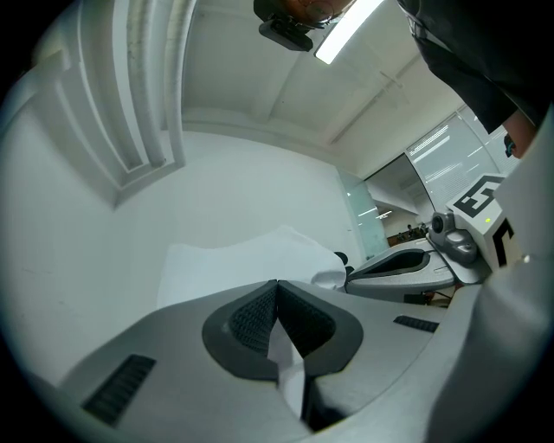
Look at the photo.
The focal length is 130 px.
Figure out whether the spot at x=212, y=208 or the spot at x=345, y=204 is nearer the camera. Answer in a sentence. Out of the spot at x=345, y=204 and the spot at x=212, y=208, closest to the camera is the spot at x=212, y=208.
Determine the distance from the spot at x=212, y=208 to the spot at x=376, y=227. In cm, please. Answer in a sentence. Between the spot at x=212, y=208 and the spot at x=376, y=227, the distance is 200 cm.
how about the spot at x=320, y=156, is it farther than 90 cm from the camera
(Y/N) Y
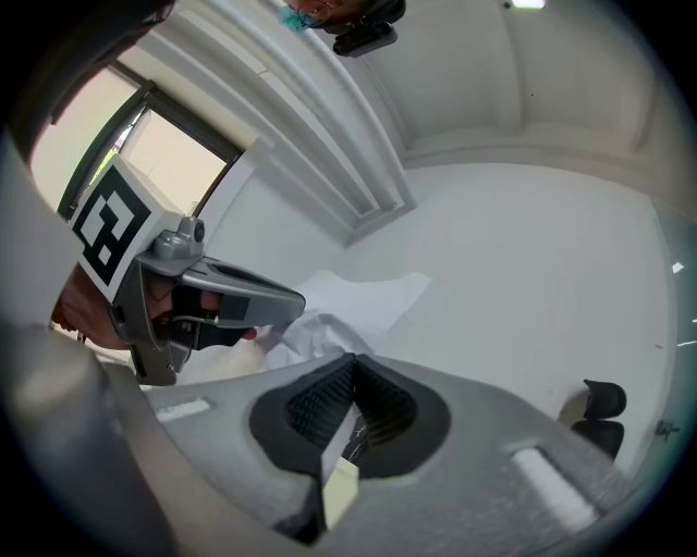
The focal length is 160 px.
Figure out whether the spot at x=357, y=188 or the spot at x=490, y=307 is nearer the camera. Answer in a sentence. Out of the spot at x=490, y=307 and the spot at x=357, y=188, closest to the camera is the spot at x=490, y=307.
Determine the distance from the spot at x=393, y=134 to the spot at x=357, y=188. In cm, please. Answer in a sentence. Between the spot at x=393, y=134 and the spot at x=357, y=188, the distance is 93 cm.
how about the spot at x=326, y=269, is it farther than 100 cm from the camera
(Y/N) Y
